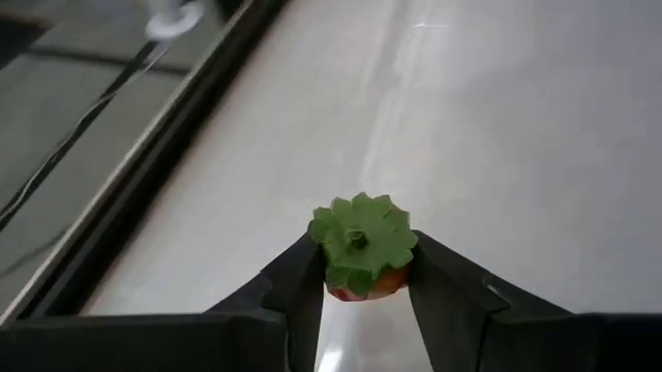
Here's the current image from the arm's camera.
What's the z-distance of the green leafy cap at (361, 248) from the camera?
Answer:
3.6 inches
Checking: how far is pixel (351, 27) from my camera right now?
Answer:
11.6 inches
Pixel (398, 182) — depth?
Answer:
8.2 inches
Tell me if pixel (40, 19) is farther away than pixel (450, 68). Write 1 for yes and 0 for no.
Answer:
1
pixel (295, 252) further from lens than pixel (131, 205)
Write 1 for yes and 0 for no.
Answer:
0
What's the depth of pixel (559, 288) in this frame?
Answer:
6.6 inches
distance from pixel (351, 27) to the green leafy cap at (361, 248)?
Answer:
10.2 inches
How far off is pixel (295, 252) from pixel (40, 19)?
Answer:
114.2 inches
